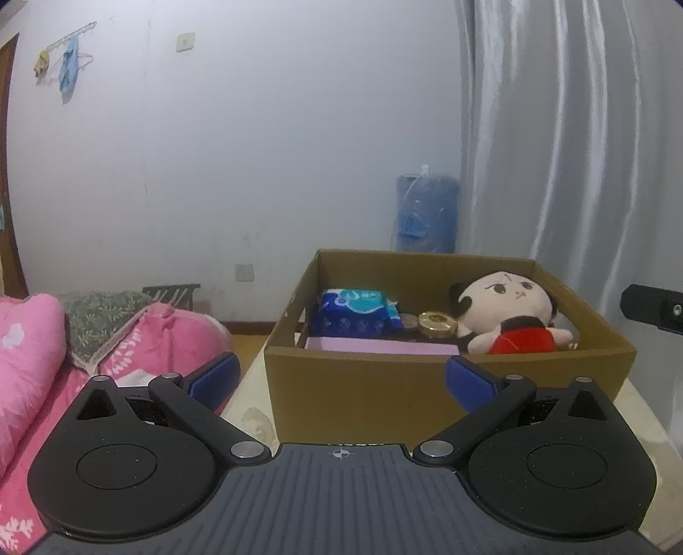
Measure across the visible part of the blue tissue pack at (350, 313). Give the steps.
Actual size: about 11.2 cm
Endpoints: (317, 312), (399, 315)
Size in pixels = sqrt((399 - 317)^2 + (315 - 312)^2) = 82 px
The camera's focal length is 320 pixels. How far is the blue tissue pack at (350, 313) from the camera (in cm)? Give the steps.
Distance = focal length * actual size / size in pixels = 320 * 11.2 / 82 = 43.7 cm
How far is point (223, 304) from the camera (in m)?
1.38
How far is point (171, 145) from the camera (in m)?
1.10
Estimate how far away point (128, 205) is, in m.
1.18
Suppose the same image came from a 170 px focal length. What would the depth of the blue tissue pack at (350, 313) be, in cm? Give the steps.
Distance = focal length * actual size / size in pixels = 170 * 11.2 / 82 = 23.2 cm
